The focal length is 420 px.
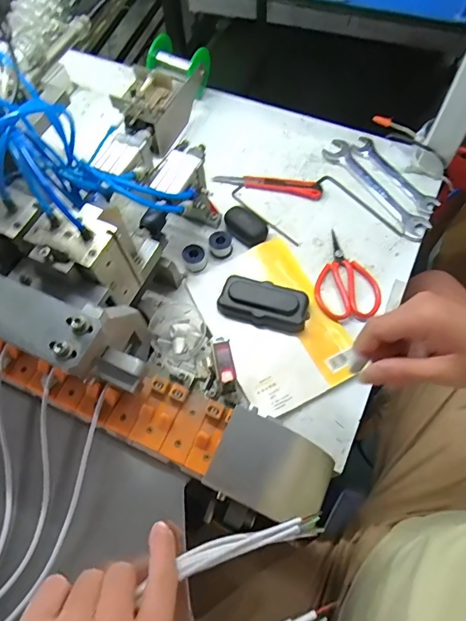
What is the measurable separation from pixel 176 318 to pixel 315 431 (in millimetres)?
212

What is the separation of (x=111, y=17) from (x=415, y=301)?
81.14 inches

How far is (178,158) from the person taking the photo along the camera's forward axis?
0.50m

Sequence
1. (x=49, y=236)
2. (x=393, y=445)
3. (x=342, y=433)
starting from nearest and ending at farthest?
(x=49, y=236), (x=342, y=433), (x=393, y=445)

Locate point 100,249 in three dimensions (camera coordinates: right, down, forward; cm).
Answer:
(-10.9, -5.0, 34.6)

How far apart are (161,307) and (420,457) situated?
15.09 inches

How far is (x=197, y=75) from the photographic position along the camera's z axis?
0.63 meters

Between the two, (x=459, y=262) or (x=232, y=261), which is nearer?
(x=232, y=261)

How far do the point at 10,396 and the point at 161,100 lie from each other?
438 mm

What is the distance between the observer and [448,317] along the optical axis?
0.31m

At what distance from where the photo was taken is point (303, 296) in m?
0.50

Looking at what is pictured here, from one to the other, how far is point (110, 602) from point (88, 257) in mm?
241

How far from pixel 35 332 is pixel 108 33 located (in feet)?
6.78

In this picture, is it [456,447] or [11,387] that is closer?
[11,387]

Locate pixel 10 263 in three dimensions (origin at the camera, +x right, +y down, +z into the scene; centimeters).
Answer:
(-19.9, -4.2, 37.8)

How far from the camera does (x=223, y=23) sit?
1.73 metres

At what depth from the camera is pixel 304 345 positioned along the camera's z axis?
0.50 m

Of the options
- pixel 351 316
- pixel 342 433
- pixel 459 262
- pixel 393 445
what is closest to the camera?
pixel 342 433

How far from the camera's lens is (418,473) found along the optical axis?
0.53 meters

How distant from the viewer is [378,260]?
54.8 cm

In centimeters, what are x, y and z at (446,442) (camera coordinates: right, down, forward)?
(26.9, 16.7, 53.2)

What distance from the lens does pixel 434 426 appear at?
56.1 centimetres

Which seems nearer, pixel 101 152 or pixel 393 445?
pixel 101 152
